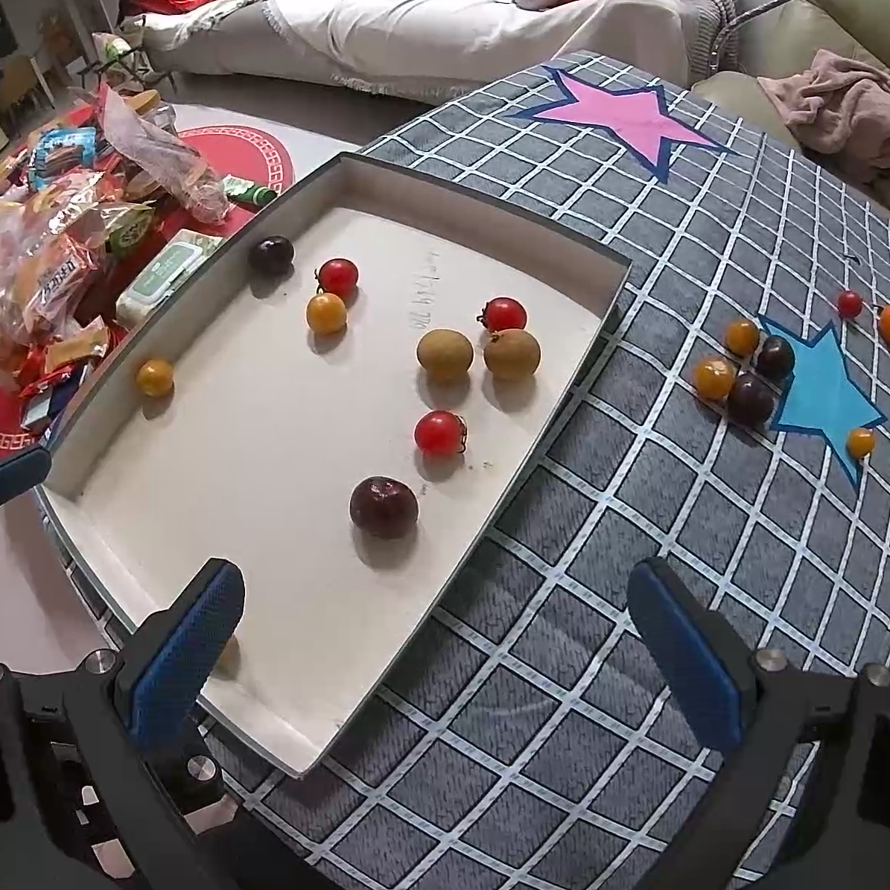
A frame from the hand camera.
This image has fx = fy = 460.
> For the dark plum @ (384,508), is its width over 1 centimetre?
yes
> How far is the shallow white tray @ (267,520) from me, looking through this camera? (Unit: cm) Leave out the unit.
20.1
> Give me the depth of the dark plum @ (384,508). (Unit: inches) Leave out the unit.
7.1
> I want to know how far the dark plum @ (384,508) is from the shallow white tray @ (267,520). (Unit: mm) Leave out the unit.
62
